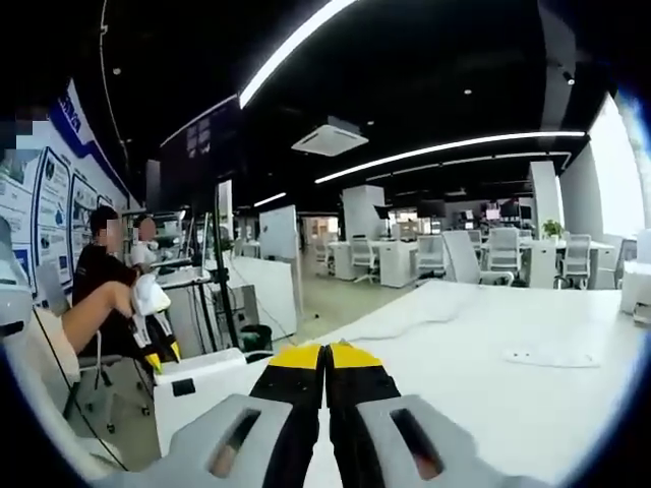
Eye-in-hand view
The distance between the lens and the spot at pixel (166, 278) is 2.5 feet.
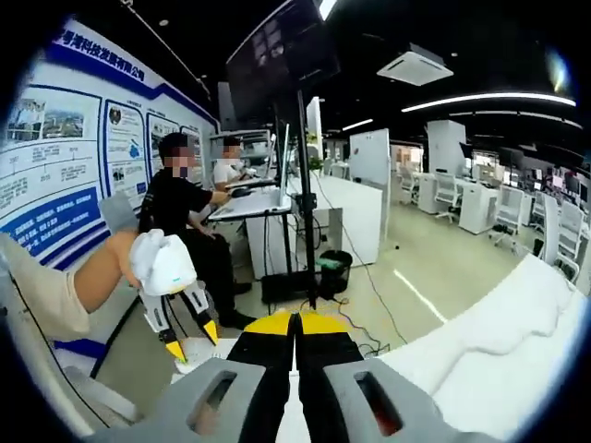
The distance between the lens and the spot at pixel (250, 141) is 13.5 feet.
